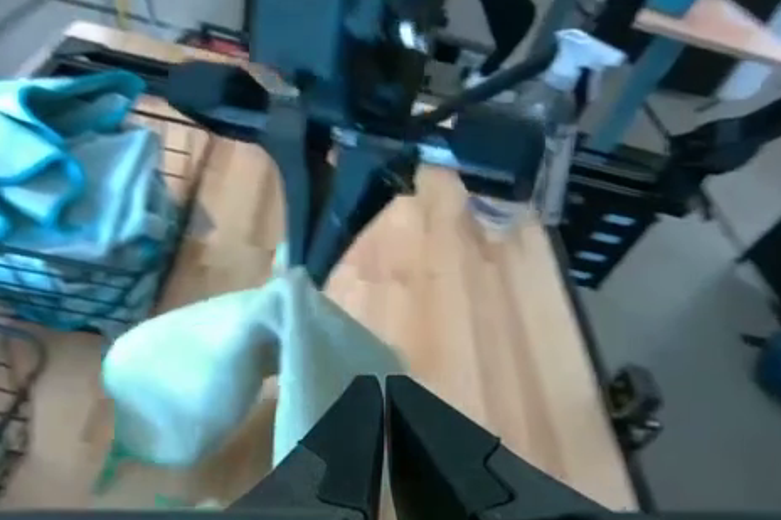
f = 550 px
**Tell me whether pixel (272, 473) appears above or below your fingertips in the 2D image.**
Pixel (272, 473) appears below the fingertips in the 2D image.

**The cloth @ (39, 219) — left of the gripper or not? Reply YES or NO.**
YES.

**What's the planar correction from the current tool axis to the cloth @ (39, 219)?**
Move 245 millimetres to the left and 29 millimetres down.

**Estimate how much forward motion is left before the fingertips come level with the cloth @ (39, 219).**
About 328 millimetres along the axis.

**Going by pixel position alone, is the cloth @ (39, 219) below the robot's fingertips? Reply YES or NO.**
NO.

